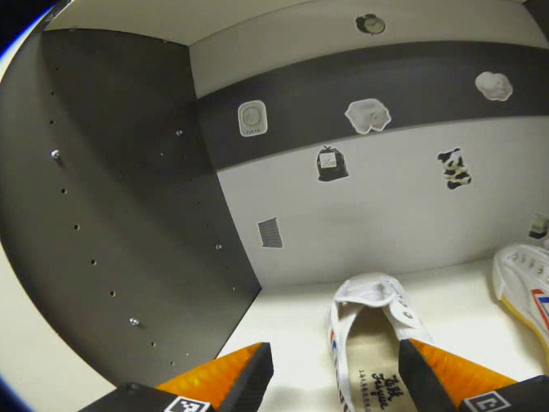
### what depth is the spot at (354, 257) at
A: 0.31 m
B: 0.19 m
A

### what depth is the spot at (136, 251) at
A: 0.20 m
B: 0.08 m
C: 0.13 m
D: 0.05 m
A

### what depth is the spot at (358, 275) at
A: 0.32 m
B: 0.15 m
A

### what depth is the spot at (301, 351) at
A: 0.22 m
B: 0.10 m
A

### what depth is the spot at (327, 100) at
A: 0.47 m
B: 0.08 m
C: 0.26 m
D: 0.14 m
C

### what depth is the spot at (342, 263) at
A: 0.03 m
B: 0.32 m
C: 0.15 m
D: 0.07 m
B

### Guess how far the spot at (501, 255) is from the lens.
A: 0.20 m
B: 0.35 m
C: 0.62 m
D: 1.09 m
A

